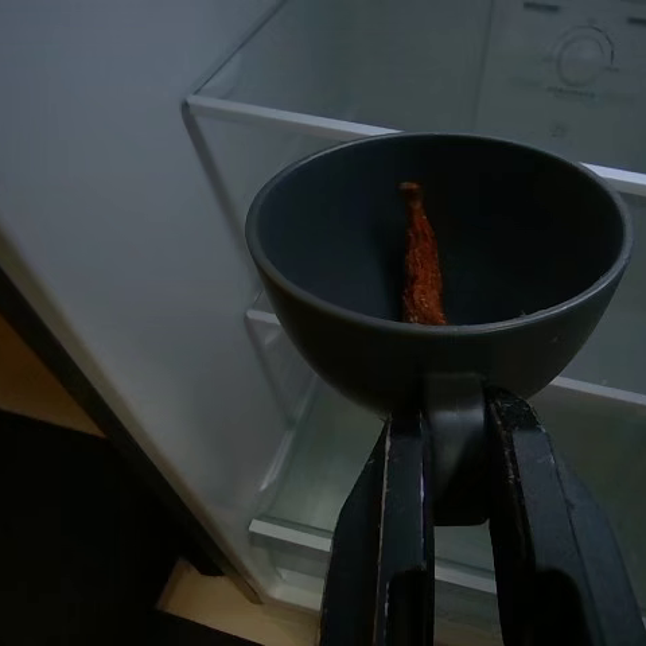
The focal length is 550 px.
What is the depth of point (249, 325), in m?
0.464
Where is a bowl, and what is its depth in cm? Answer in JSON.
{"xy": [438, 264], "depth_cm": 17.1}
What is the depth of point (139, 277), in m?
0.322
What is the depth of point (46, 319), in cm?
28.1
